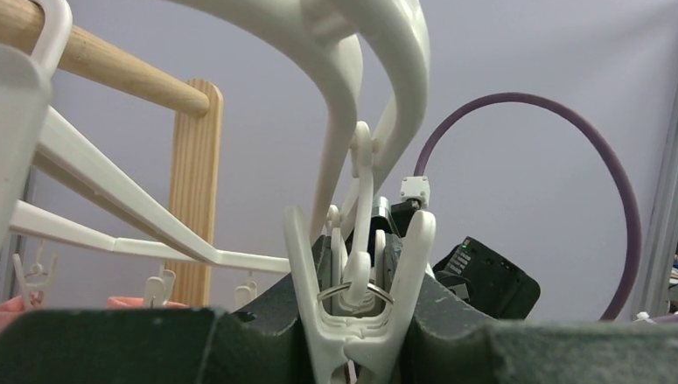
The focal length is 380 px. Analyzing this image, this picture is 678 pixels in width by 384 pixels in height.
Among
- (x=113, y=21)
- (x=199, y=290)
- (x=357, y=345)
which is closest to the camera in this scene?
(x=357, y=345)

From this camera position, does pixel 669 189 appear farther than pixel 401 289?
Yes

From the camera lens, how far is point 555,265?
63.9 cm

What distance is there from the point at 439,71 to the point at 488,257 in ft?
1.329

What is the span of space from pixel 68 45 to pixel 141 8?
0.411 m

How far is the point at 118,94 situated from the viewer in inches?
22.37

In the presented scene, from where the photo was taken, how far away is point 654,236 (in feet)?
2.077

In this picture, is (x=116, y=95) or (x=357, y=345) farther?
(x=116, y=95)

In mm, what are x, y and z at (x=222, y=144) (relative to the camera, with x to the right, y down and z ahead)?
(-177, -72, 588)

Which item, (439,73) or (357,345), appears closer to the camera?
(357,345)

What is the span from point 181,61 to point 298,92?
0.588ft

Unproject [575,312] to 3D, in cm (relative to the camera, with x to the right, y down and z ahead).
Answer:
(42.2, 21.5, 64.7)

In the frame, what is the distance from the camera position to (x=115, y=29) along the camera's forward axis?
0.567 meters

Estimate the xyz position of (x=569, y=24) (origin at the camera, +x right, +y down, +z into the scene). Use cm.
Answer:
(39.0, -28.3, 61.3)

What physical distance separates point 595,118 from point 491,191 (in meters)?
0.226

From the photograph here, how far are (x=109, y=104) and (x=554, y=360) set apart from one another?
2.163 ft

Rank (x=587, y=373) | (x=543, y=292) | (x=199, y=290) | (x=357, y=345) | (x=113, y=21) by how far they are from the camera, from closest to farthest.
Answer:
1. (x=587, y=373)
2. (x=357, y=345)
3. (x=199, y=290)
4. (x=113, y=21)
5. (x=543, y=292)

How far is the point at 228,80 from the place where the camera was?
1.911ft

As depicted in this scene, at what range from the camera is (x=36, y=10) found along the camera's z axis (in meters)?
0.197

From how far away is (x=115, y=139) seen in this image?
571 millimetres

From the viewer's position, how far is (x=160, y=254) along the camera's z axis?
32.8 centimetres

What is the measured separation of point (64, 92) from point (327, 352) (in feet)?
2.130

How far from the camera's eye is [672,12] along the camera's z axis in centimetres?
62.5
